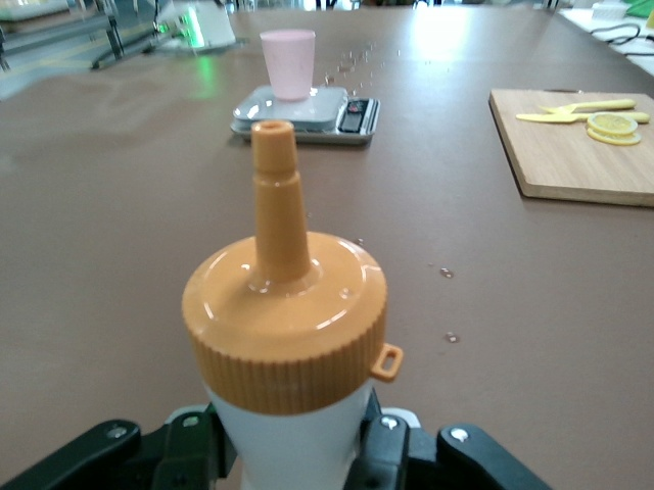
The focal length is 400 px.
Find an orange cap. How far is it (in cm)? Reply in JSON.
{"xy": [284, 306], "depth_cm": 8.8}
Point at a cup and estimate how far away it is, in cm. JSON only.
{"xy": [289, 48], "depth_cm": 52.5}
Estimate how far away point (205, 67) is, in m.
0.885
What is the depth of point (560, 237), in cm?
37.1
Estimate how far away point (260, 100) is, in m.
0.588
